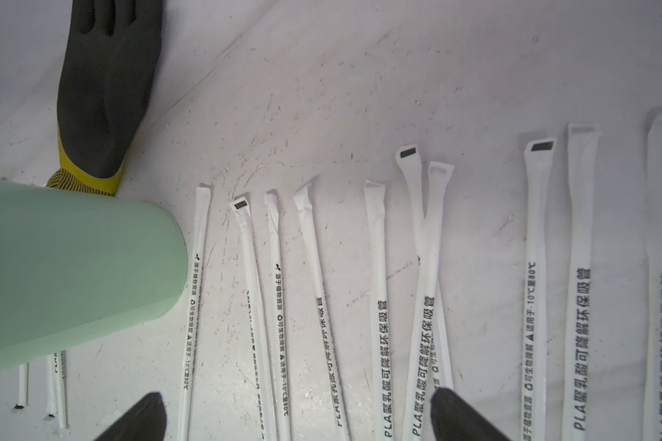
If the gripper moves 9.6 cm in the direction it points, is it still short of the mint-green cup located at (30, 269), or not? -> nope
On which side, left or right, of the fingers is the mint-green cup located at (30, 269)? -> left
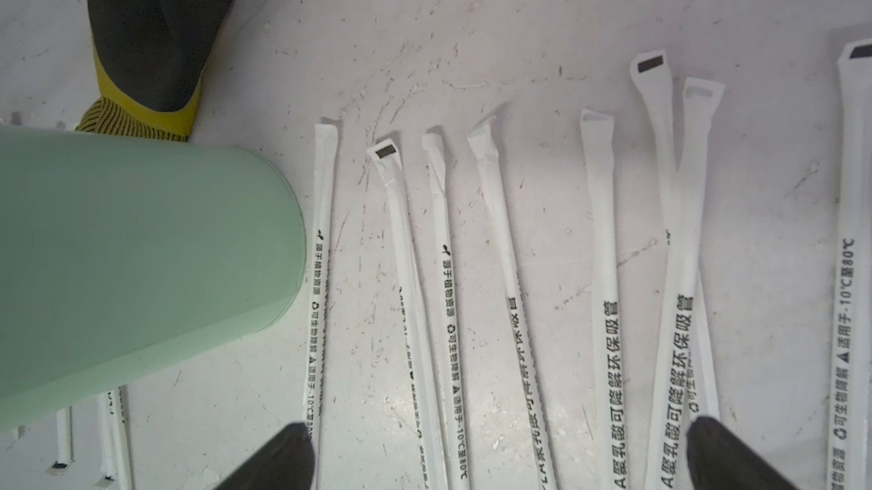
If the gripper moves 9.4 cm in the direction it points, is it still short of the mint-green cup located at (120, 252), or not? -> nope
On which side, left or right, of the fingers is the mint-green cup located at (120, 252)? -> left
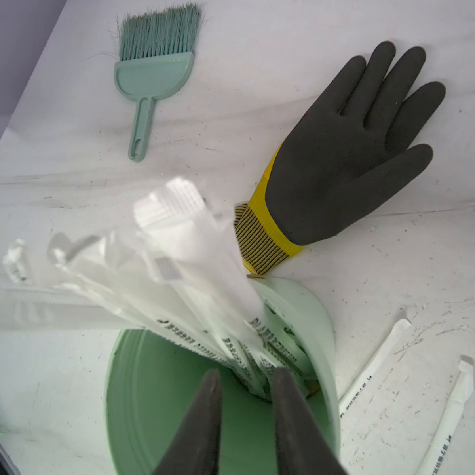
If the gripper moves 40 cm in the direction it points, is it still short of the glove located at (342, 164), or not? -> nope
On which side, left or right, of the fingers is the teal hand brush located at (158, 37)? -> left
